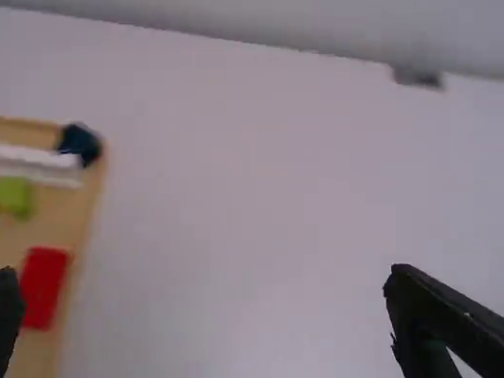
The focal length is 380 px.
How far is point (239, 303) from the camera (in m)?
0.337
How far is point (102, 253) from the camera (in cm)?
35.1
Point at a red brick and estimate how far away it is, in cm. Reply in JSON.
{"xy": [43, 285], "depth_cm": 31.2}
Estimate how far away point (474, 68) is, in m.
0.503
